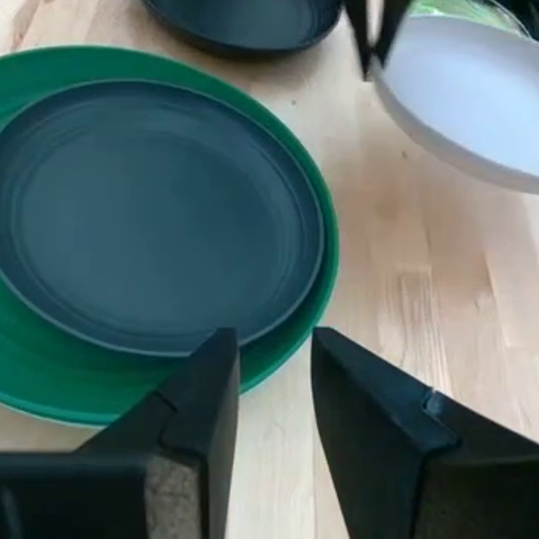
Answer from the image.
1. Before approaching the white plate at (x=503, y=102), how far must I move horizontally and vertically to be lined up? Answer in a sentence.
The lateral and vertical move bringing the gripper in line with the white plate at (x=503, y=102) is 19.4 centimeters to the right and 3.4 centimeters up.
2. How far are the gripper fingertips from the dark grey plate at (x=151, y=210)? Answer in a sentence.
The distance from the fingertips to the dark grey plate at (x=151, y=210) is 20.3 centimeters.
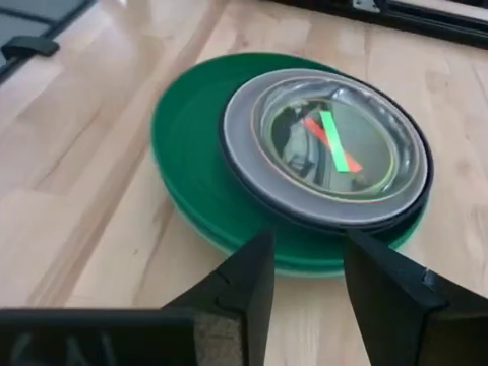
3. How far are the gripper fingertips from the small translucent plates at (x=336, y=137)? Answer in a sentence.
The distance from the fingertips to the small translucent plates at (x=336, y=137) is 21.9 centimeters.
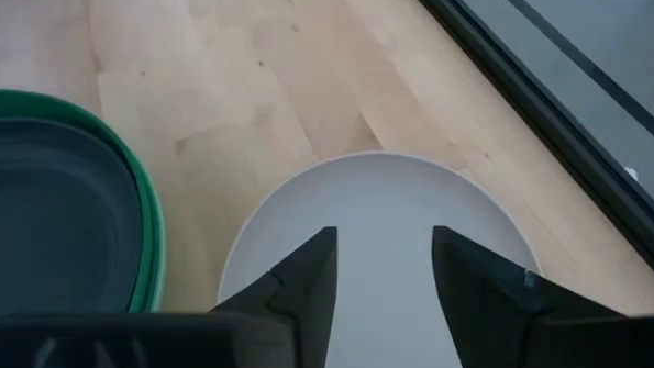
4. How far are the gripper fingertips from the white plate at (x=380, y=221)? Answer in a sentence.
The distance from the fingertips to the white plate at (x=380, y=221) is 13.1 centimeters.
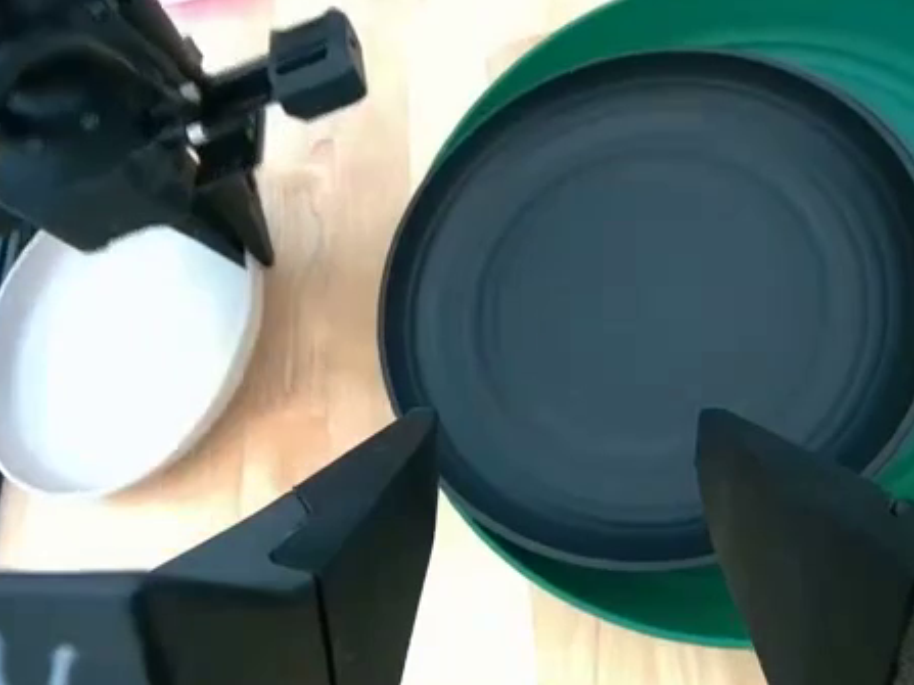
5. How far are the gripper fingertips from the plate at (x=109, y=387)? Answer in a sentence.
The distance from the fingertips to the plate at (x=109, y=387) is 34.0 centimeters.
